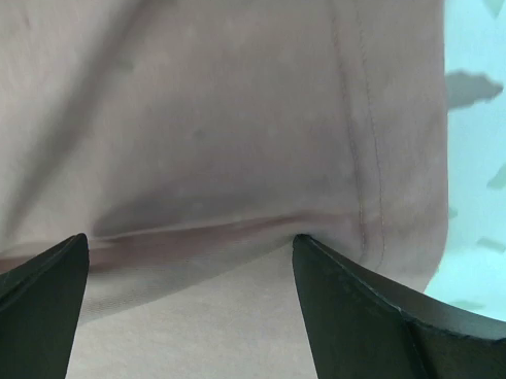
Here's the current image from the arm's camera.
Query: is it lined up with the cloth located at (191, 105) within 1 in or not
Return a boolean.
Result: false
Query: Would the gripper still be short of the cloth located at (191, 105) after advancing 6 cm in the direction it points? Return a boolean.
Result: false
